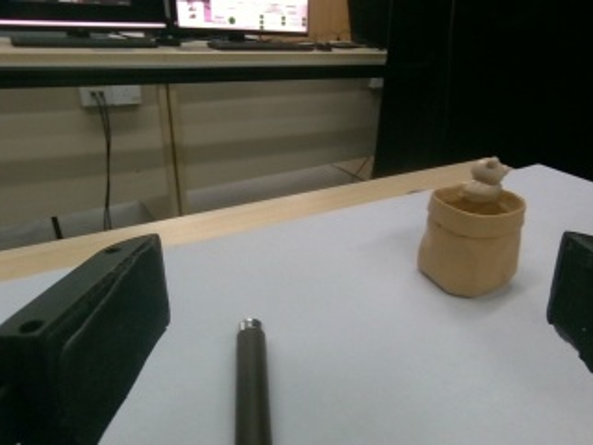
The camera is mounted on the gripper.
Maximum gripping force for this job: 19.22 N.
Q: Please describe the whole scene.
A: A pale tabletop with a light wooden edge holds a dark pen-like stick and a small container with a little figure on its rim. Black gripper fingers show at the left and right edges. Behind the table is a desk with monitors, along with a wall socket and cables.
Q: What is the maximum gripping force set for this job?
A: The maximum gripping force is set to 19.22 N.
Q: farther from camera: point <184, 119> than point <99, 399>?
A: Yes.
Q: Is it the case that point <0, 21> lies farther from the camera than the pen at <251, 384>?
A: Yes.
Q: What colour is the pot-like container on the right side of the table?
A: Tan or light orange-brown
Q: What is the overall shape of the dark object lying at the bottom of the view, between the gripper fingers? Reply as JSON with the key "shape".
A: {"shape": "long thin cylinder"}
